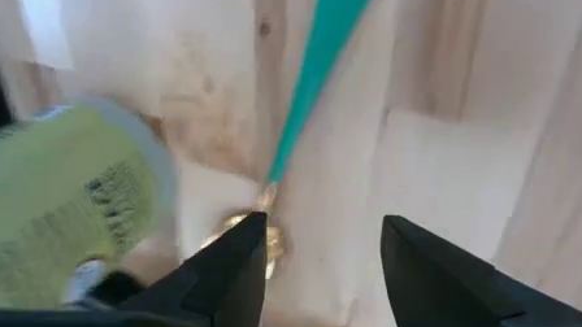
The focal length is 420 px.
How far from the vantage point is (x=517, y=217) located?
0.13 m

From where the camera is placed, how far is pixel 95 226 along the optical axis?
0.434ft

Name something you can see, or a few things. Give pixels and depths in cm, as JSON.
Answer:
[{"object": "spray bottle", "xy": [12, 218], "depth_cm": 11.2}]

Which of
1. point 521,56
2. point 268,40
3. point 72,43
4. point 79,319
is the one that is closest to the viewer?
point 79,319

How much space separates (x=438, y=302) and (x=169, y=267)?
16.8 cm

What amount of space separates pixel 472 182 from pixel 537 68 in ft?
0.12

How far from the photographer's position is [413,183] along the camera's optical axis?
134mm

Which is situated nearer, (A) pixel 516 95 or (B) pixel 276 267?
(A) pixel 516 95

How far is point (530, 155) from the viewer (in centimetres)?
11.5

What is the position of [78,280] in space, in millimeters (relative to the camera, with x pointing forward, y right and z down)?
(129, -66, 37)

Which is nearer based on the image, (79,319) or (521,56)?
(79,319)

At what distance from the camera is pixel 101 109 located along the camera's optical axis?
0.16m

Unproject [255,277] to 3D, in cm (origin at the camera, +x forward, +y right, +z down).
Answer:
(7.9, -0.7, 2.1)

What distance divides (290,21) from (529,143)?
0.07 m

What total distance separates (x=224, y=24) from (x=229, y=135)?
0.132 feet

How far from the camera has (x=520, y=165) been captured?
0.386 ft

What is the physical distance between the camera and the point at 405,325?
87mm

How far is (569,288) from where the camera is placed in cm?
13.0
